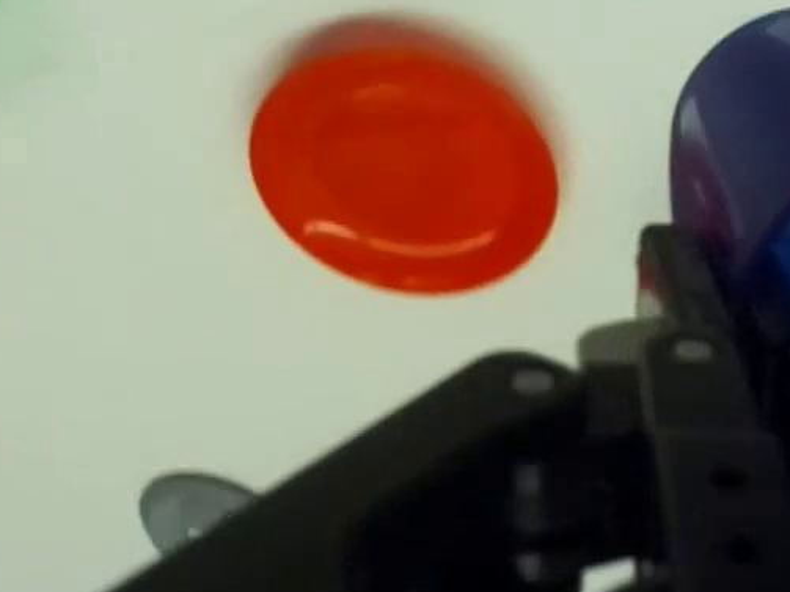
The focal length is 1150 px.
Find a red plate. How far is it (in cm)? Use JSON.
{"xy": [404, 168], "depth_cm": 35.2}
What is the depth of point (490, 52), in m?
0.329
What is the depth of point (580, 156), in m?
0.345
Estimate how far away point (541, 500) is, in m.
0.121
